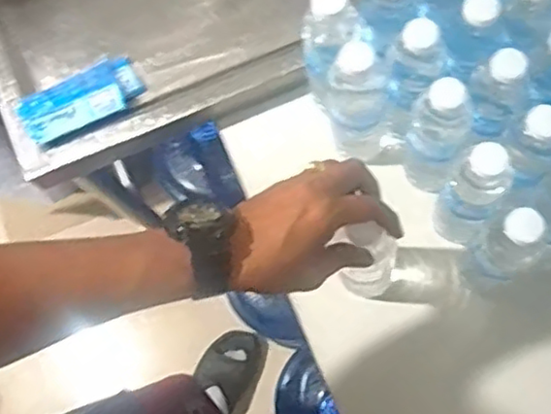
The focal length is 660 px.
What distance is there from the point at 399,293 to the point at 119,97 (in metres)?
0.389

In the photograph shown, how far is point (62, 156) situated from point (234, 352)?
911mm

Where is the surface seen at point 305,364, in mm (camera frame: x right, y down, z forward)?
(56, 289, 1210)

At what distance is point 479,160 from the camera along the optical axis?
0.553 meters

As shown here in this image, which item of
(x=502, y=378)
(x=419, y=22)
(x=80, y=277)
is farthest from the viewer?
(x=502, y=378)

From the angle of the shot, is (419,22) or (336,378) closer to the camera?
(419,22)

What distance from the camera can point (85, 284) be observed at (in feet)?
1.534

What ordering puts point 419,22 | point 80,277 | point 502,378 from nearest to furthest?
1. point 80,277
2. point 419,22
3. point 502,378

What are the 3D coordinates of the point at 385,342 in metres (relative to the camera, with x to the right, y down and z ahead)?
(0.121, 0.149, 0.712)

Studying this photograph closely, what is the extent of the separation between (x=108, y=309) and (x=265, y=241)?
118mm

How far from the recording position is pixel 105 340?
5.411ft

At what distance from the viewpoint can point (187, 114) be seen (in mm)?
777

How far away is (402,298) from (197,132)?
2.167 feet

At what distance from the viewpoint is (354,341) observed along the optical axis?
2.347ft

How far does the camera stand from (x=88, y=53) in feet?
2.713

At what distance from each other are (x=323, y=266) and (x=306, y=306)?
0.216 m

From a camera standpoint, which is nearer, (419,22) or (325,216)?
(325,216)

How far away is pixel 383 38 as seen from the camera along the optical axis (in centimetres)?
66.3

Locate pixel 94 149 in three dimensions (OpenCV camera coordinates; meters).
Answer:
(-0.202, -0.065, 0.787)

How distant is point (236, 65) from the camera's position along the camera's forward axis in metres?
0.793

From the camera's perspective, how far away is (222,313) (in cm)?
162.4

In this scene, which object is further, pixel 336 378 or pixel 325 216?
pixel 336 378

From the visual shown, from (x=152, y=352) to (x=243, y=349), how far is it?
0.734 feet
